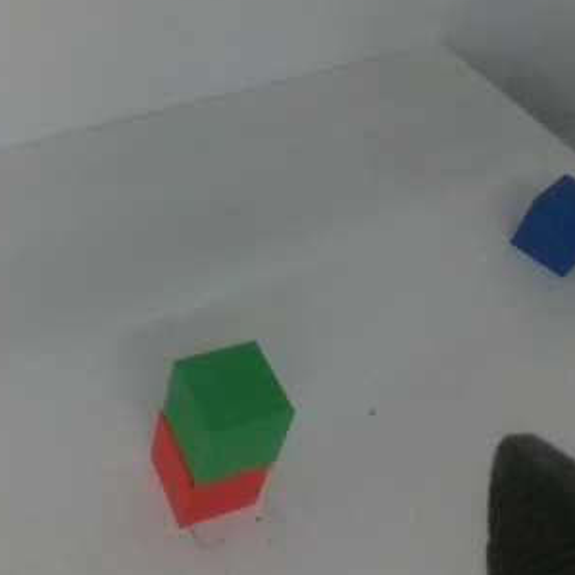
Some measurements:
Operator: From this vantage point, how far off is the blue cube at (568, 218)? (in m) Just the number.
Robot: 0.664
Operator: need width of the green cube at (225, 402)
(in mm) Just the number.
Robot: 66
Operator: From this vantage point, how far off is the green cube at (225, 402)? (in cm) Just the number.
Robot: 45.4
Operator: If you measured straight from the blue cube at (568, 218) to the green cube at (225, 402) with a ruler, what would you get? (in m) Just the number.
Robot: 0.358
